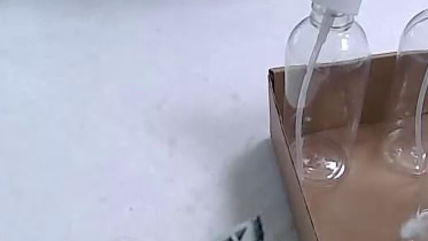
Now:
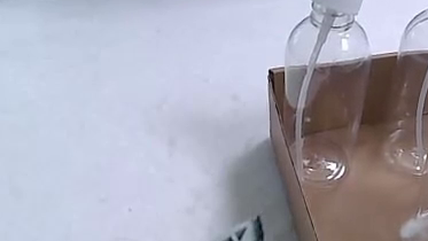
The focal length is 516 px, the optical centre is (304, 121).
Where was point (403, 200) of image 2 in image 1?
[402, 199]
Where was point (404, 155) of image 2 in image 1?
[403, 154]
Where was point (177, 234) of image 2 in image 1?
[178, 233]
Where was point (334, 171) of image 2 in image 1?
[334, 170]
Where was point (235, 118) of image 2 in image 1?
[236, 118]
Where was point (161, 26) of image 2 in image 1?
[161, 26]
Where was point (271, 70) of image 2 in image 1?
[271, 70]
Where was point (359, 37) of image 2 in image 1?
[359, 37]
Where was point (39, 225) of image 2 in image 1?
[41, 224]
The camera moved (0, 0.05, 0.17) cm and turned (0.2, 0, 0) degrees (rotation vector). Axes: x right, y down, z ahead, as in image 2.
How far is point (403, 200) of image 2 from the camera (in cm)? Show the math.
In image 1: (402, 199)
Lens distortion: small
With the camera's turn undone = (402, 199) rotated by (-0.2, 0, 0) degrees = (402, 201)
Shift in x = 402 - 403 = -1 px, too small to triangulate
Estimated depth ≈ 30.5 cm
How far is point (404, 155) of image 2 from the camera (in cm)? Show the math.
In image 1: (403, 154)
Lens distortion: small
With the camera's turn undone = (403, 154) rotated by (-0.2, 0, 0) degrees = (403, 156)
Shift in x = 403 - 404 = -1 px, too small to triangulate
Estimated depth ≈ 31.9 cm
